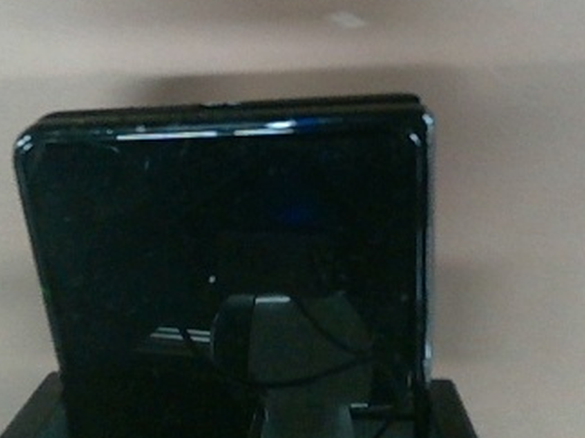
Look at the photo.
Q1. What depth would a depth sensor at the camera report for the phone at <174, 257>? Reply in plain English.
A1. The phone at <174, 257> appears at a camera distance of 126 mm.

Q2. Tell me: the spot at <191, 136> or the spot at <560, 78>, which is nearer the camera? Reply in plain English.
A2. When the spot at <191, 136> and the spot at <560, 78> are compared by distance to the camera, the closer is the spot at <191, 136>.

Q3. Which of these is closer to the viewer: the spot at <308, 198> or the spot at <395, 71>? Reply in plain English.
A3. Looking at the spot at <308, 198> and the spot at <395, 71>, the camera sits closer to the spot at <308, 198>.

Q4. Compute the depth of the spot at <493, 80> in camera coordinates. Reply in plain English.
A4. The distance from the camera to the spot at <493, 80> comes out to 159 mm.

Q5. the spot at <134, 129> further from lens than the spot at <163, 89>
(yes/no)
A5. no

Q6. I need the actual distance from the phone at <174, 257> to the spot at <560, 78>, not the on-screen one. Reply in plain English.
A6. The real-world distance between the phone at <174, 257> and the spot at <560, 78> is approximately 97 mm.

